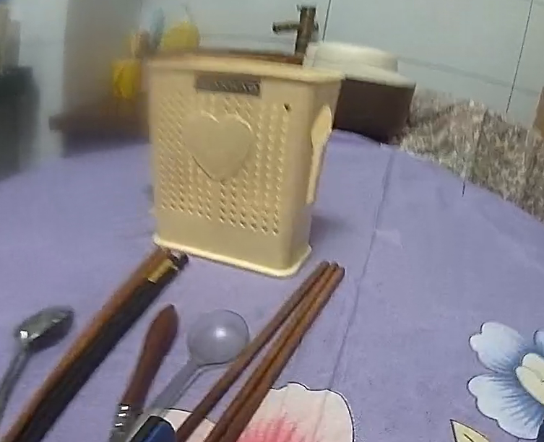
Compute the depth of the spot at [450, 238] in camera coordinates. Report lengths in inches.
17.2 in
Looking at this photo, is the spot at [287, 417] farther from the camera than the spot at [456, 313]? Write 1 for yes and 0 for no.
0
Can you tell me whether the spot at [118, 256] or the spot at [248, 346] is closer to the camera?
The spot at [248, 346]
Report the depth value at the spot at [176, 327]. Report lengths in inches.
10.9 in
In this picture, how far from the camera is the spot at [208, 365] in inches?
10.0 in
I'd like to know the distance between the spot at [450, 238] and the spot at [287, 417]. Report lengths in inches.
11.7 in
